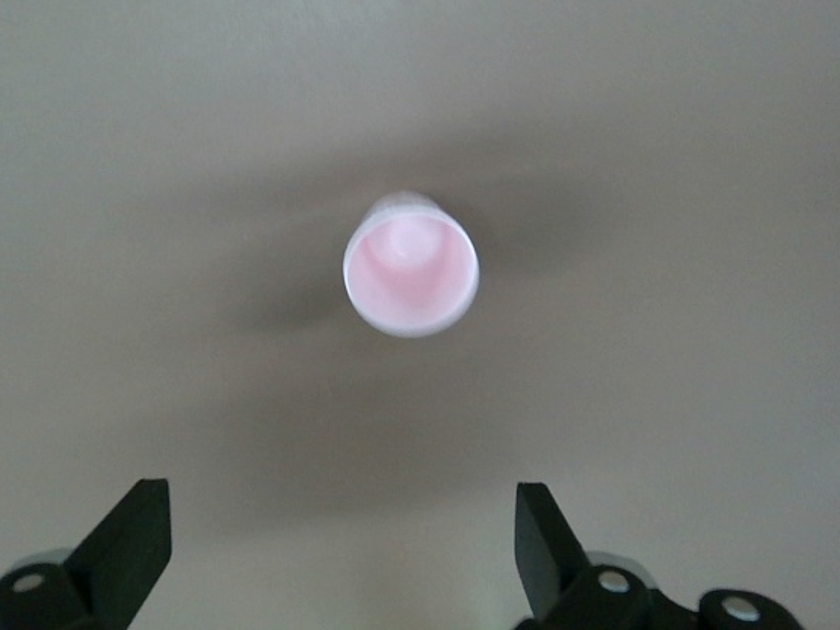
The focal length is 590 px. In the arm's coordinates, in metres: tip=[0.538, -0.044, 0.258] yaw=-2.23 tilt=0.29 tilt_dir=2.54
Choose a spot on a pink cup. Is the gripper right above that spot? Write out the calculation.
Pink cup: pixel (410, 256)
Spot straight below the gripper: (357, 249)
Error right in the picture ≈ 0.034 m
Error up in the picture ≈ -0.016 m
Picture right, in the arm's axes = (cos(yaw), sin(yaw)) = (cos(-2.23), sin(-2.23)) = (-0.612, -0.790)
Picture up, in the arm's axes = (-sin(yaw), cos(yaw)) = (0.790, -0.612)
Move = error right × picture right + error up × picture up = 0.034 × (-0.612, -0.790) + (-0.016) × (0.790, -0.612) = (-0.033, -0.017) m
Goal = tip + move = (0.538, -0.044) + (-0.033, -0.017) = (0.505, -0.061) m
Length of the move = √((-0.033)² + (-0.017)²) = 0.037 m
Lined up (within 0.02 m)? 0.037 ≥ 0.02, so no
